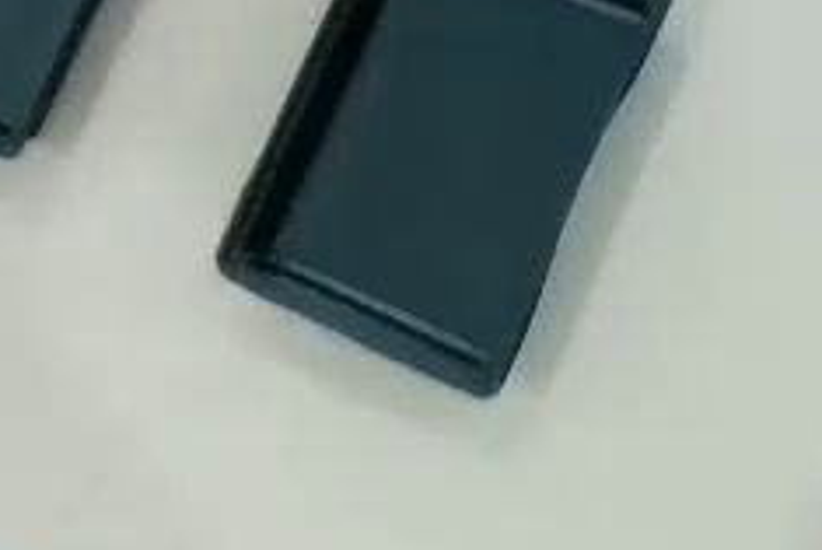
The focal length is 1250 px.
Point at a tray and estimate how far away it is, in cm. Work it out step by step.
Location: (480, 47)
Opposite edges: (304, 71), (576, 190)
Span in the image = sqrt((576 - 304)**2 + (190 - 71)**2) = 297 px
Real span ~ 12.9 cm
Depth = focal length * real span / span in the image = 1250 * 12.9 / 297 = 54.3 cm
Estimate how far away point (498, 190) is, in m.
0.539
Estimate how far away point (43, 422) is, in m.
0.588
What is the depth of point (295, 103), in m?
0.537
